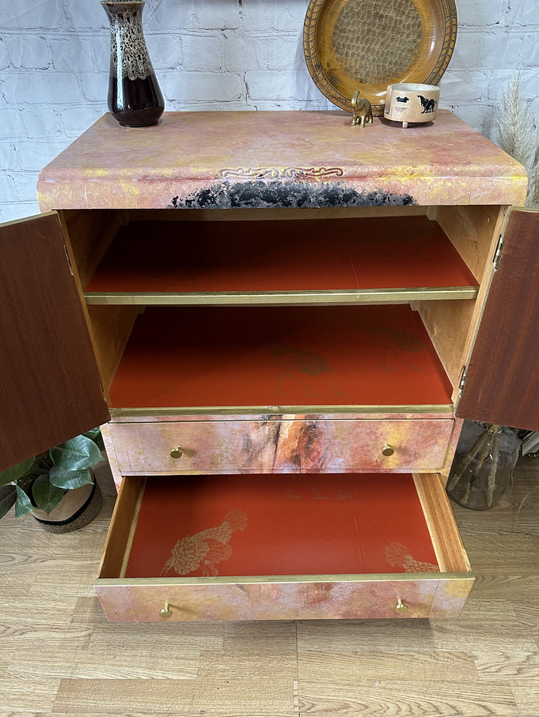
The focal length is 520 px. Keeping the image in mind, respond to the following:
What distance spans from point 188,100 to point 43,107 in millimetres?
384

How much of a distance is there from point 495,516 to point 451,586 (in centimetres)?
61

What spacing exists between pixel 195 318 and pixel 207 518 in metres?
0.56

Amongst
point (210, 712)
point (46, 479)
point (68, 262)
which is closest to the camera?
point (68, 262)

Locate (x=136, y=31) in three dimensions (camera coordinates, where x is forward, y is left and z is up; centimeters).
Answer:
(107, 27, 67)

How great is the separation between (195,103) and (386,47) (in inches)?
19.4

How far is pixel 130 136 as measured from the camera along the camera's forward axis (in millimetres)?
1123

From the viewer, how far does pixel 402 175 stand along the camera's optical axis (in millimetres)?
958

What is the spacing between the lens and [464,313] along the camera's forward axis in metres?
1.16

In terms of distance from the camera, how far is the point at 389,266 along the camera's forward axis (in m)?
1.17

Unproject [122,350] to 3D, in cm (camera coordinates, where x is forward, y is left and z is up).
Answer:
(138, 39, 2)

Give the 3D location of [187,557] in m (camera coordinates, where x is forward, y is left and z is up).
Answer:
(1.29, 0.20, -0.49)

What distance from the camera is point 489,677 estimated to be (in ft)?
4.12

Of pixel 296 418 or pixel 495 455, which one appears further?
pixel 495 455

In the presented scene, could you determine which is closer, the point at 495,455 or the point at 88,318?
the point at 88,318

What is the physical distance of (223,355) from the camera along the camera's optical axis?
1381 millimetres

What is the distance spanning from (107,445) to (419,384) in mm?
776

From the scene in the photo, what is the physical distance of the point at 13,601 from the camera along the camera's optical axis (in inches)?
56.1

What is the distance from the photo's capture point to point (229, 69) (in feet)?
4.34

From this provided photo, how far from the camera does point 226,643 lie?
4.36ft

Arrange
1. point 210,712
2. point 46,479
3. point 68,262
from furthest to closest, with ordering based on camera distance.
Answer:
point 46,479 > point 210,712 > point 68,262

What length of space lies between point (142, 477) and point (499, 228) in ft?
3.70

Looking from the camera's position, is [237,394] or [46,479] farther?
[46,479]
